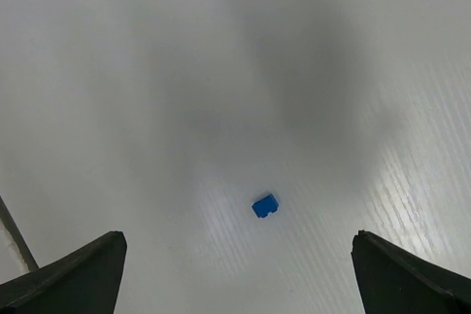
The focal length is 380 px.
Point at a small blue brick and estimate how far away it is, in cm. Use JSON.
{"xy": [267, 205], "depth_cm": 26.7}
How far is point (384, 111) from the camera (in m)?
0.241
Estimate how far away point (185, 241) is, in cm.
29.2
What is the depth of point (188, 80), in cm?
26.5
